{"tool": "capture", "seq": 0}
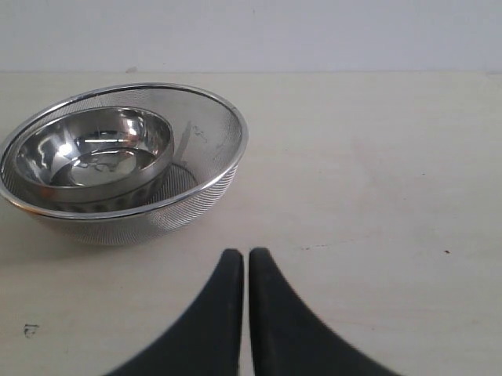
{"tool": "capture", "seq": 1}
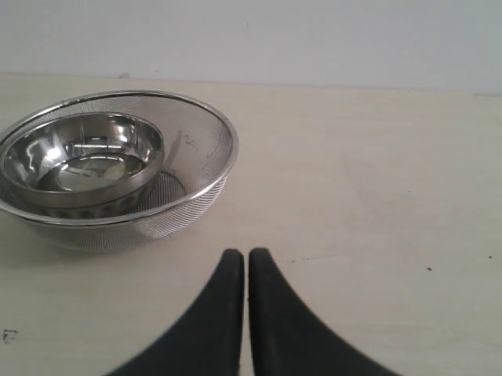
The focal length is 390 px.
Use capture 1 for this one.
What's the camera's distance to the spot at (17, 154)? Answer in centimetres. 35.7
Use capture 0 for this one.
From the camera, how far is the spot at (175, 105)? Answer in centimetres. 44.1
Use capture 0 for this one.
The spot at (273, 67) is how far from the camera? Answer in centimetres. 65.5
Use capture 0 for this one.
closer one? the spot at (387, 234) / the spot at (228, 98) spot at (387, 234)
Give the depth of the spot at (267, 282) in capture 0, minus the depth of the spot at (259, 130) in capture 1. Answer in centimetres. -44.3
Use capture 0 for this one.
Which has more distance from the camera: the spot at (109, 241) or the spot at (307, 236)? spot at (307, 236)
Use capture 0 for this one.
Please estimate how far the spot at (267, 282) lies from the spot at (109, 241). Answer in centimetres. 23.6
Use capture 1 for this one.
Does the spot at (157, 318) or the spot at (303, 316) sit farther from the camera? spot at (157, 318)
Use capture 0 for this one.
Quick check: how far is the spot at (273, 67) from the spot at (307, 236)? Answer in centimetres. 38.0
